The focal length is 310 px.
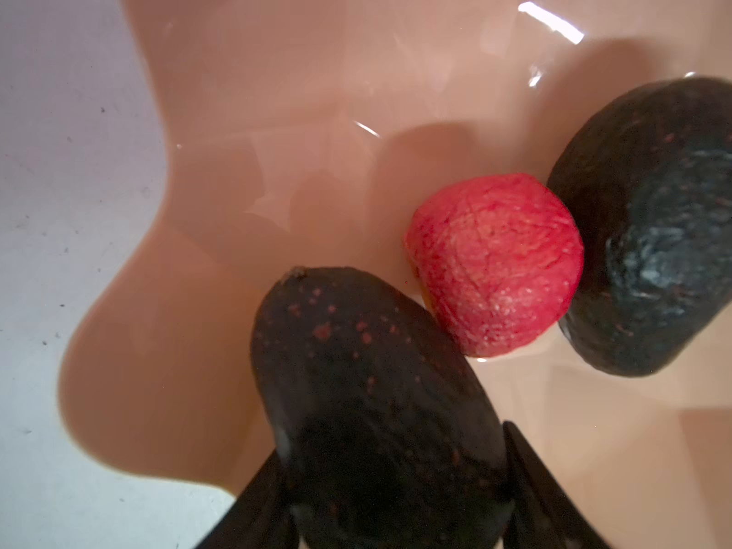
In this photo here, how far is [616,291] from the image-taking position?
0.271 feet

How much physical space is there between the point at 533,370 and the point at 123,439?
5.77 inches

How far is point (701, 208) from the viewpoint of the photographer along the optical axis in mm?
70

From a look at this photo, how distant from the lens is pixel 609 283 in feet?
0.274

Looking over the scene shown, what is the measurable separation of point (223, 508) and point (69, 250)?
0.122 metres

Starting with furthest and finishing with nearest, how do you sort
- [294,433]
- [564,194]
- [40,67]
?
[40,67] > [564,194] > [294,433]

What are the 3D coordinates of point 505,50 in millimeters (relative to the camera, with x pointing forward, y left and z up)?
(89, -43, 64)

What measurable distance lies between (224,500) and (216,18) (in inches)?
6.79

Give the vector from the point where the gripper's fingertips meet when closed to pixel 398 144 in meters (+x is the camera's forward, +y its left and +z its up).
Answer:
(0.004, -0.002, 0.089)

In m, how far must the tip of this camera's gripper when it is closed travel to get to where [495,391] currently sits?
0.067

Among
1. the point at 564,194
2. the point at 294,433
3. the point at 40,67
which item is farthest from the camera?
the point at 40,67

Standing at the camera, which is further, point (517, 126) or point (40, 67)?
point (40, 67)

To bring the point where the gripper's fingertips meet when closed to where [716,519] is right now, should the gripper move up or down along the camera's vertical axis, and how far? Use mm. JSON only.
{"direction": "down", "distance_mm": 38}

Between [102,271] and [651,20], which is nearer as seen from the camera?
[651,20]

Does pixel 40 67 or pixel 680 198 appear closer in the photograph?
pixel 680 198

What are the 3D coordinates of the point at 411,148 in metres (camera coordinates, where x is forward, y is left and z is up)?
(0.100, -0.015, 0.039)

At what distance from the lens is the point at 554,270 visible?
0.262ft

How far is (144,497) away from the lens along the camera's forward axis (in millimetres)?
148

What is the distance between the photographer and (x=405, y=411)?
0.203 ft

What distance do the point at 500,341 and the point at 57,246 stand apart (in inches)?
6.61

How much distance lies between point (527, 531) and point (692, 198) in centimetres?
8.5

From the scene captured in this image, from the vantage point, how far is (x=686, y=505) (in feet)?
0.357

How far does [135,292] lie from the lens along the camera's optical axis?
77 mm

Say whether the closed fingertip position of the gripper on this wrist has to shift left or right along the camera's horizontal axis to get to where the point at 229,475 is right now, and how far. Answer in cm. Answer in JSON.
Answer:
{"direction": "left", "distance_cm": 4.6}

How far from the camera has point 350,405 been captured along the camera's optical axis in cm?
6.2

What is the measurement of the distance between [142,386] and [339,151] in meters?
0.077

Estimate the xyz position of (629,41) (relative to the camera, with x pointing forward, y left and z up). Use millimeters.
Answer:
(85, -81, 67)
